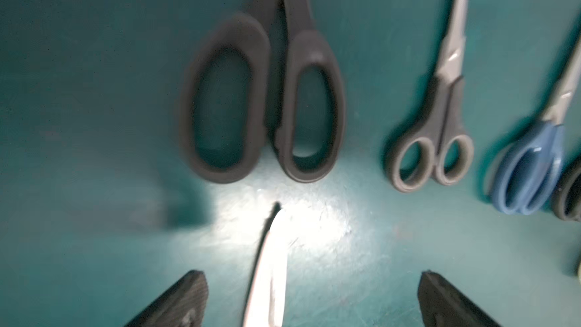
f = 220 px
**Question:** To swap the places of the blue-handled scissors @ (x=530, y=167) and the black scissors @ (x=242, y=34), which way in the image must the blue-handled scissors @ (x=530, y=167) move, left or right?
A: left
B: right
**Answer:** A

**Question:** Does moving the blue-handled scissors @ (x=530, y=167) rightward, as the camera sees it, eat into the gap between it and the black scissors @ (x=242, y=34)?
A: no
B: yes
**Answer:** A

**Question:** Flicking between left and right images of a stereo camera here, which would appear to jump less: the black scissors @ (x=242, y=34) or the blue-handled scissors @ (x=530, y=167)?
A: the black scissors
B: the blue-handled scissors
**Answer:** B

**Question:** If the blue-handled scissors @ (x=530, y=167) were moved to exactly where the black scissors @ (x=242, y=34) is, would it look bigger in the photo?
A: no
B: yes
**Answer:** B

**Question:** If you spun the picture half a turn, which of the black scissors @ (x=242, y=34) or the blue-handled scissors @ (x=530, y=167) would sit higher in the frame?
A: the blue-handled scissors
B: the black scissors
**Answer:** A

